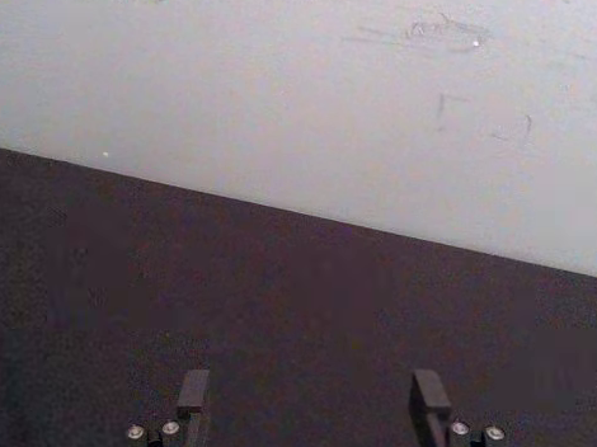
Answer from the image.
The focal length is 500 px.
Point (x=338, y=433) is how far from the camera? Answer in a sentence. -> It's 9.7 inches away.
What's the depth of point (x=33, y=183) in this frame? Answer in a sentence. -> I'd estimate 14.8 inches.
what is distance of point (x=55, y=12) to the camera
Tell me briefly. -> Estimated at 14.1 inches.
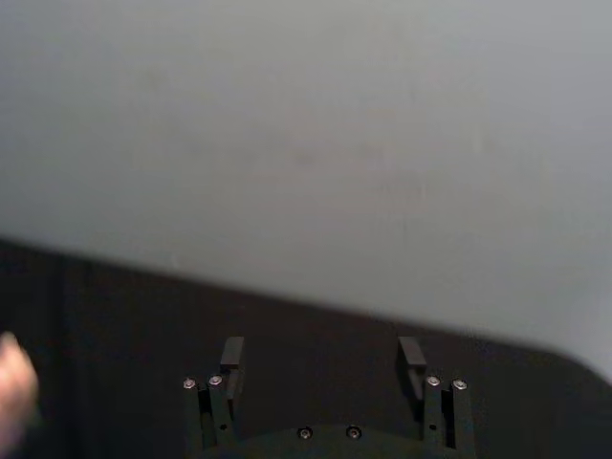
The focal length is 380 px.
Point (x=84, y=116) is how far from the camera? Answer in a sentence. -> It's 15.4 inches away.
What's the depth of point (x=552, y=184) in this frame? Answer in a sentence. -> I'd estimate 13.6 inches.
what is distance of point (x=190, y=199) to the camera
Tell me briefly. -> Estimated at 16.2 inches.
